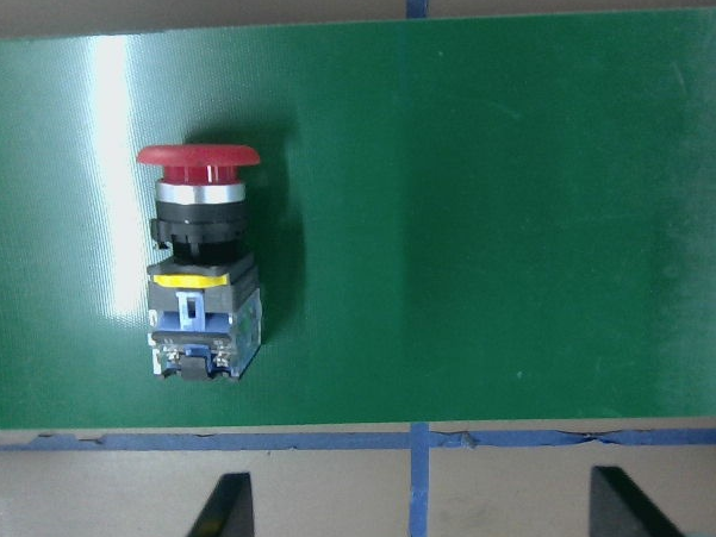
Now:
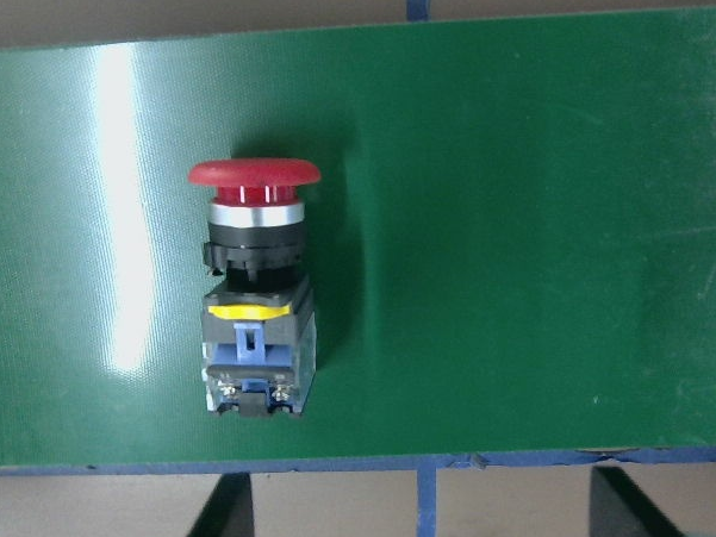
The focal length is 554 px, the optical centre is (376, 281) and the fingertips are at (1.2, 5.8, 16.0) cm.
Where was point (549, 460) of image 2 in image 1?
[536, 440]
